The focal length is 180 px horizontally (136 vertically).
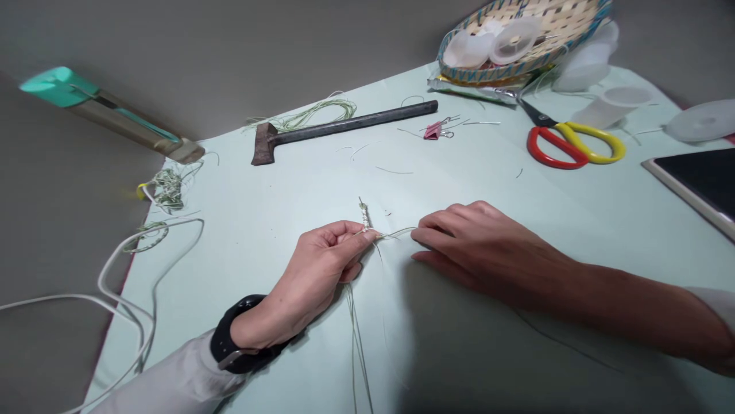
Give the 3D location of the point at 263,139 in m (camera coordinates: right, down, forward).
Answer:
(-0.170, -0.157, 0.322)

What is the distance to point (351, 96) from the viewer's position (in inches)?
13.97

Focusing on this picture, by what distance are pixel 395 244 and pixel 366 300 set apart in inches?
3.30

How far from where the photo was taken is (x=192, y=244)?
0.275 m

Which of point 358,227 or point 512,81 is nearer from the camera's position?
point 358,227

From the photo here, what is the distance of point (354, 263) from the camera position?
0.614 feet

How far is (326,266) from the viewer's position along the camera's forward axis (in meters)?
0.143

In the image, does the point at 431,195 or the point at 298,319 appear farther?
the point at 431,195

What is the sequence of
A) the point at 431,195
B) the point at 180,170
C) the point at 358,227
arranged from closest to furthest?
the point at 358,227 < the point at 431,195 < the point at 180,170

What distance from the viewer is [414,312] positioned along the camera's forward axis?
0.173 meters

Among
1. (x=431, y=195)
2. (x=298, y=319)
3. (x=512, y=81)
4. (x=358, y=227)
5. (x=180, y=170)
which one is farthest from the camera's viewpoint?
(x=180, y=170)

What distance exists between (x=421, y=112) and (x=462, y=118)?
0.213ft

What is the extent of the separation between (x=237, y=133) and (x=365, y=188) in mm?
340

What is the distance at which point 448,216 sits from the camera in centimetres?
16.1

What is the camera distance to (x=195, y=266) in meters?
0.251

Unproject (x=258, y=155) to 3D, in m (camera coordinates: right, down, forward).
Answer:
(-0.177, -0.120, 0.319)

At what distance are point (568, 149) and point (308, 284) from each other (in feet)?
1.161

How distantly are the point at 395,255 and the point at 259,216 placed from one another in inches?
8.23

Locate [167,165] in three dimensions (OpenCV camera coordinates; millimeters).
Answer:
(-406, -115, 385)

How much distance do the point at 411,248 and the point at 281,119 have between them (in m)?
0.405

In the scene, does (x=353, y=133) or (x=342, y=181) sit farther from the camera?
(x=353, y=133)

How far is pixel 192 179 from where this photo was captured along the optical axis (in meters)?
0.345

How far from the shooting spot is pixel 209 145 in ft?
1.268
